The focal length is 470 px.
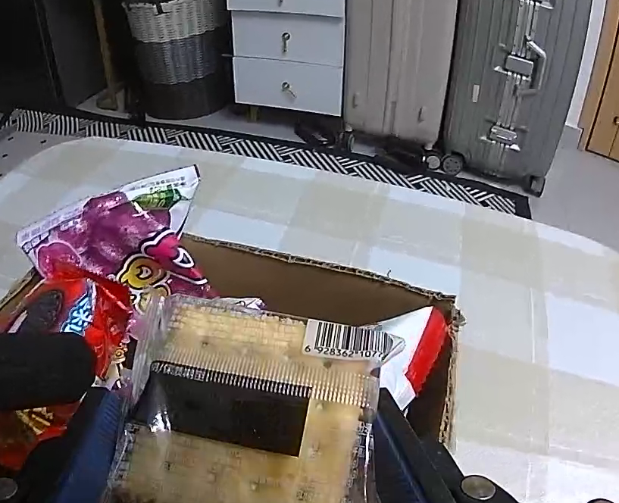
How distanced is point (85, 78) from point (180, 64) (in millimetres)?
561

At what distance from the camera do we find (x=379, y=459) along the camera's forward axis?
10.4cm

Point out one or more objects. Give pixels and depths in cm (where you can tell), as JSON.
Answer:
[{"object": "clear cracker pack", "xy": [249, 426]}, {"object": "woven basket", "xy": [173, 54], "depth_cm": 160.7}]

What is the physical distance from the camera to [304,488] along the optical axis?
0.10m

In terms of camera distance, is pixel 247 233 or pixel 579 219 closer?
pixel 247 233

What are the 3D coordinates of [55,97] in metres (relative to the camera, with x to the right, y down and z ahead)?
(-1.102, -0.713, 1.775)

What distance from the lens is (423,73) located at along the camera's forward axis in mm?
1430

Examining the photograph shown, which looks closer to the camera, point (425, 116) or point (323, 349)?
point (323, 349)

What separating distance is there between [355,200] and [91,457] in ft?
1.30

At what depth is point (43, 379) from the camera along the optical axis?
103 mm

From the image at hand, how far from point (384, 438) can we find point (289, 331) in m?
0.04

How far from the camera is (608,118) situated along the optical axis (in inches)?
65.50

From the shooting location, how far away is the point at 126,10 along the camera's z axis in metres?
1.49

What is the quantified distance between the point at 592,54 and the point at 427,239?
1.76 metres

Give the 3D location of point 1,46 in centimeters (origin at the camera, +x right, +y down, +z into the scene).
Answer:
(-139.8, -101.0, 168.9)

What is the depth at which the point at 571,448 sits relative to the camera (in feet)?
0.83

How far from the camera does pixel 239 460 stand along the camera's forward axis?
0.10 m

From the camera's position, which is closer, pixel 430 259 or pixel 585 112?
pixel 430 259
